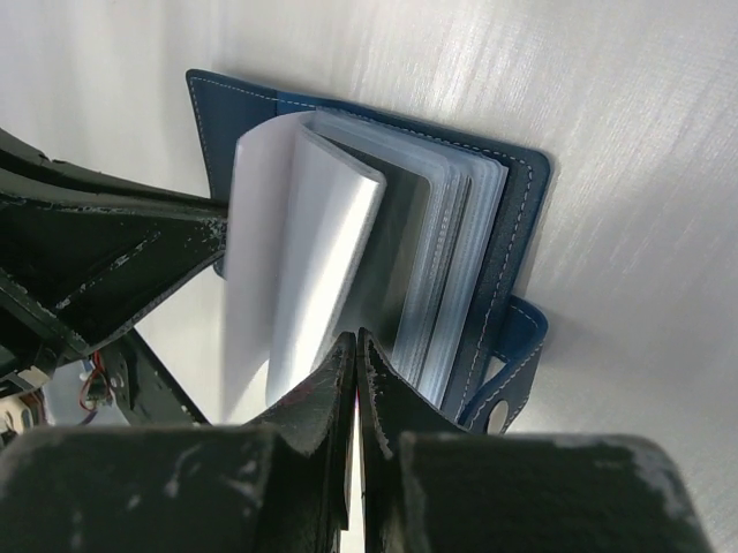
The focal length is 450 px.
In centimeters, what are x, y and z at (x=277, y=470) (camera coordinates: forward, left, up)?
(3.2, 0.6, -1.3)

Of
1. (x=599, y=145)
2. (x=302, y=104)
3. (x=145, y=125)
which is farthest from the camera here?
(x=145, y=125)

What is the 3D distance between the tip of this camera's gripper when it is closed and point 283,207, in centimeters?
5.4

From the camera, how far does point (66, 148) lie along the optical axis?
36.9cm

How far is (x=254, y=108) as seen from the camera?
0.571 feet

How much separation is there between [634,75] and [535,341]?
6.7cm

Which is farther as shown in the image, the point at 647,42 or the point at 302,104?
the point at 302,104

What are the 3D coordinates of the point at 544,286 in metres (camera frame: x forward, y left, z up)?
(0.124, -0.049, -0.002)

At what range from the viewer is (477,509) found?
0.100 ft

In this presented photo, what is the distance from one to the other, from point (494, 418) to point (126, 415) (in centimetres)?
42.8

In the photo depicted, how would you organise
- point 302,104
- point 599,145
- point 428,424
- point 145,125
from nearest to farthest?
point 428,424 → point 599,145 → point 302,104 → point 145,125

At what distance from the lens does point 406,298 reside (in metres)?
0.140

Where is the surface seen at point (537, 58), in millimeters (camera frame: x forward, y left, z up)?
(110, -41, 54)

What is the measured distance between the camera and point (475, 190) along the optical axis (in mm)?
121

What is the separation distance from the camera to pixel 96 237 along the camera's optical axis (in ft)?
0.555

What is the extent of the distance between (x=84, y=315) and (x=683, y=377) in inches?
7.90

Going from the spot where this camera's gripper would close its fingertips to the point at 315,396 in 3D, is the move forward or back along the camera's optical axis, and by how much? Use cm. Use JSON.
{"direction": "back", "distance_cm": 5.9}

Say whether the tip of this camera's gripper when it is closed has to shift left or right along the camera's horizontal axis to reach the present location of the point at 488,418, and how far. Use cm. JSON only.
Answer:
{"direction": "right", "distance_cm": 3.6}

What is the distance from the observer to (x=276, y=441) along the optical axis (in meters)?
0.033

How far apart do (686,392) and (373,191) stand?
95 mm

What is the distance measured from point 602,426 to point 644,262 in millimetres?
48

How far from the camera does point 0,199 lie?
0.148 m

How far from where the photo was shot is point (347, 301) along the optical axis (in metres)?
0.160

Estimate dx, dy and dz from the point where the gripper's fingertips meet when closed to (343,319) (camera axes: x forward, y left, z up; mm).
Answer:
(15, 6, 6)

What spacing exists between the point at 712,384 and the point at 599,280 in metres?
0.034

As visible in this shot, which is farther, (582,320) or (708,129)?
(582,320)
